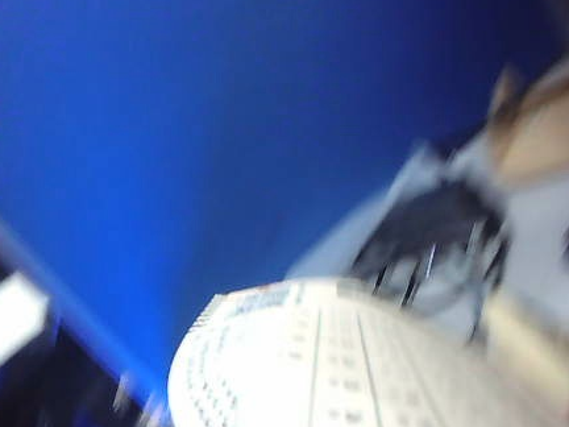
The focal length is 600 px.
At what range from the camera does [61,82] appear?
0.511 metres

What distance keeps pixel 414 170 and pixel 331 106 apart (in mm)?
112

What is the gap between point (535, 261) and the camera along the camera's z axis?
45.8 cm

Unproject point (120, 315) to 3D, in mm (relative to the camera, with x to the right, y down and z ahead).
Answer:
(-153, 95, 555)

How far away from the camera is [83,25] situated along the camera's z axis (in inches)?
20.09

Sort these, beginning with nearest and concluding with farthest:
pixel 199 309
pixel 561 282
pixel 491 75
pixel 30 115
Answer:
pixel 561 282 → pixel 30 115 → pixel 199 309 → pixel 491 75

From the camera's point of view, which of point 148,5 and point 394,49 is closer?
point 148,5

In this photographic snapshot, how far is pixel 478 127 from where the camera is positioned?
26.69 inches

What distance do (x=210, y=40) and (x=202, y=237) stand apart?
0.183m

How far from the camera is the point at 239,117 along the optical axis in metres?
0.574

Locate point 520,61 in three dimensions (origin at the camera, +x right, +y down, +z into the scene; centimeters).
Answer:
(26.7, -17.1, 68.8)

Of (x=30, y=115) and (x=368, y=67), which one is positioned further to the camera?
(x=368, y=67)

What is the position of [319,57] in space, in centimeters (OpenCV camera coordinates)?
(3.4, -15.3, 59.5)

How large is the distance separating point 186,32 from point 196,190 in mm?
142

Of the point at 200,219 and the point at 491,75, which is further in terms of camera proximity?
the point at 491,75

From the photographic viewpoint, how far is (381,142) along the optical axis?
0.637 metres

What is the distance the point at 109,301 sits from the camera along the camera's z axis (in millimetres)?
550

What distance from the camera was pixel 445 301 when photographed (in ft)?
1.590

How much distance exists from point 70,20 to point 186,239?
213 mm

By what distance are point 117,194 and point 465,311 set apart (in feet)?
1.034

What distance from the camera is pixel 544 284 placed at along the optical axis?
1.420 feet

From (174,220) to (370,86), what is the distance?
243mm

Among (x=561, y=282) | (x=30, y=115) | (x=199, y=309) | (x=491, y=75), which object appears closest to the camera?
(x=561, y=282)
